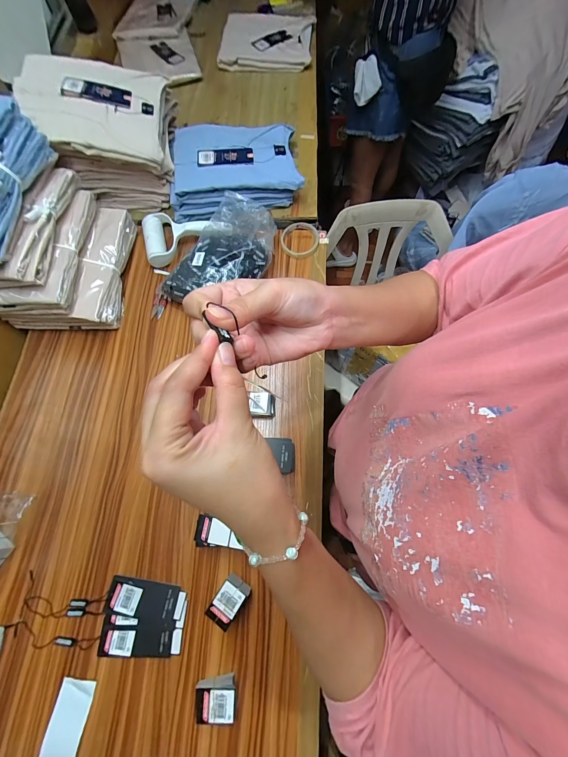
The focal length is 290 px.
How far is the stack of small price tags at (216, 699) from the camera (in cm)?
40.1
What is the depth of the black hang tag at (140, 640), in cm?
43.2
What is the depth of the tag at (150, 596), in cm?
45.0
